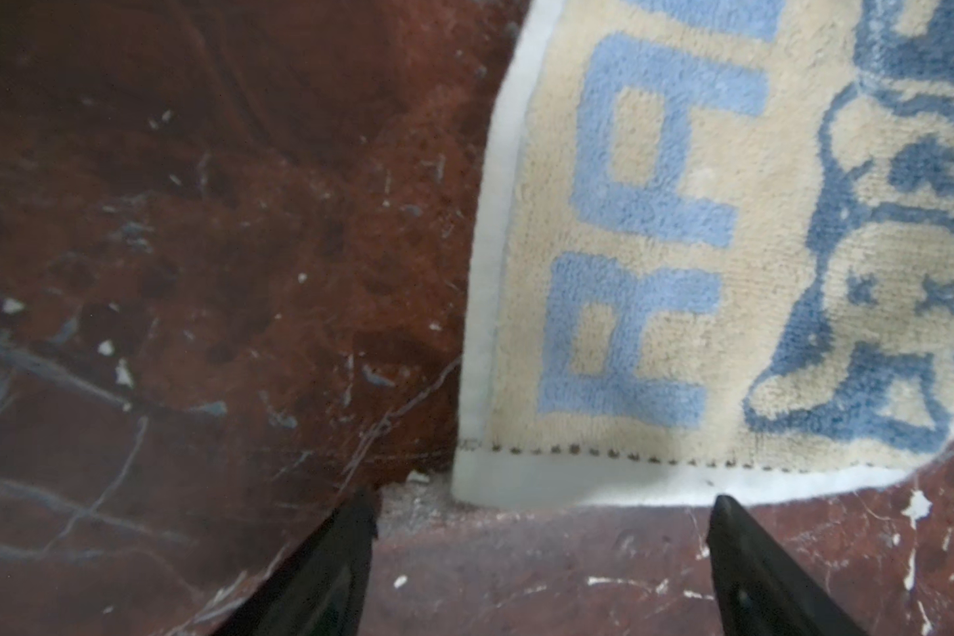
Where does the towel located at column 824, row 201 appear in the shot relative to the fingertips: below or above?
above
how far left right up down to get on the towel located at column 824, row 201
0.065 meters right / 0.056 meters up
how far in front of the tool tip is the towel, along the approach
0.034 meters
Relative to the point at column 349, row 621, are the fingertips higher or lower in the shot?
higher
